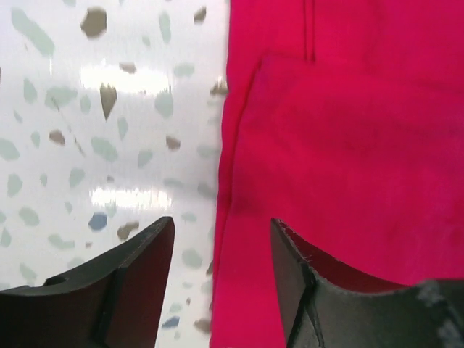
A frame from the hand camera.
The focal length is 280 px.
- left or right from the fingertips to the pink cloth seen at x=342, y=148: right
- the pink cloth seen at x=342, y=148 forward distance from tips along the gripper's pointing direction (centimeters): 6.6
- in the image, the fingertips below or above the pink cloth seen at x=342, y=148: below
